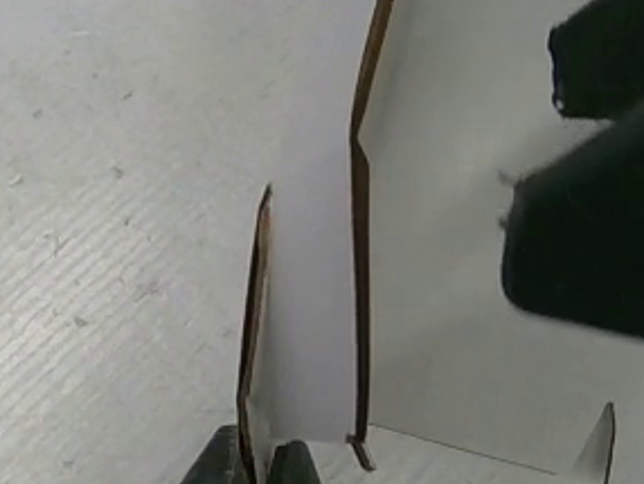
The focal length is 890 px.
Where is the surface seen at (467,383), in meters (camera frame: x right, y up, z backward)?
(0.039, -0.039, -0.239)

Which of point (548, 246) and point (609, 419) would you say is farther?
point (609, 419)

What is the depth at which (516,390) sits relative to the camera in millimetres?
240

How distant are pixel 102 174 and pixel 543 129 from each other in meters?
0.120

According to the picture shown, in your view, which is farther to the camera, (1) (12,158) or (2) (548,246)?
(1) (12,158)

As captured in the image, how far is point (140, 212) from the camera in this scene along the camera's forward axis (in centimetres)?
23.1

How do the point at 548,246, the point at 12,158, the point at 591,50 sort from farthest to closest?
the point at 12,158 > the point at 591,50 > the point at 548,246

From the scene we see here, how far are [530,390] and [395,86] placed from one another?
0.090 metres

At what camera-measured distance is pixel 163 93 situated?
0.236m

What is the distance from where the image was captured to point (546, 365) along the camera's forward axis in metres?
0.242

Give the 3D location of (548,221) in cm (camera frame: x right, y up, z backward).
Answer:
(2.4, 0.2, -9.5)

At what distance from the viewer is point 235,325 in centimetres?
23.1

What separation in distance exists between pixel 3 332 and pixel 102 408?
3.2 centimetres

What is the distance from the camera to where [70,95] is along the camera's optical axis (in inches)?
9.14

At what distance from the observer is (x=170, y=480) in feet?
0.732

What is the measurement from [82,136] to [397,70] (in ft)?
0.281

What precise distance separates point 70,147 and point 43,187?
0.013 meters

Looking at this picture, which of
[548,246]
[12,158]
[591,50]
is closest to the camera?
[548,246]

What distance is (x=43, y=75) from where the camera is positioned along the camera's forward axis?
0.232 metres

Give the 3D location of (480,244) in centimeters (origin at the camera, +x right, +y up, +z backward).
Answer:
(4.3, -0.1, -24.5)

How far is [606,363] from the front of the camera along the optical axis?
245mm

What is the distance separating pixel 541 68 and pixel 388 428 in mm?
108

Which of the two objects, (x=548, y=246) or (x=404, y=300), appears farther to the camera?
(x=404, y=300)
